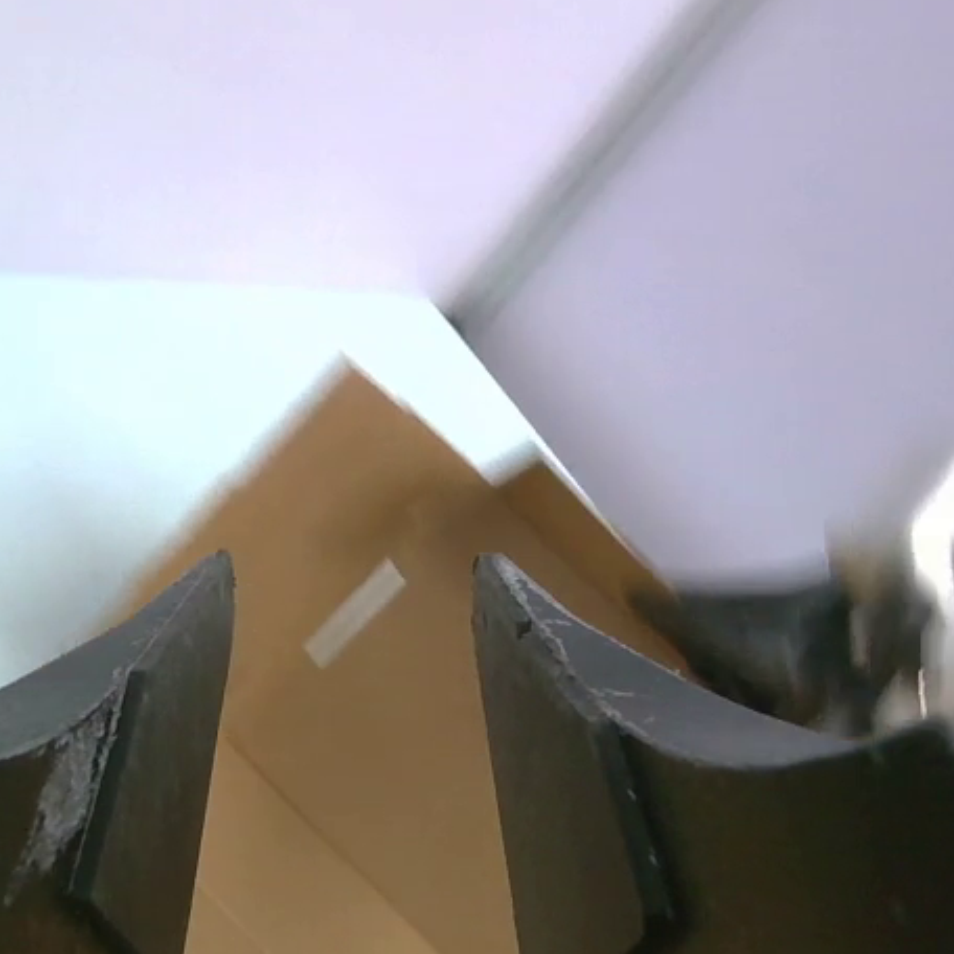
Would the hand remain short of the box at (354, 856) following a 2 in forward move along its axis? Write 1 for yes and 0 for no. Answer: 0
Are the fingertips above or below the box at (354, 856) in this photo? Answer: above
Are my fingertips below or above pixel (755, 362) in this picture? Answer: below
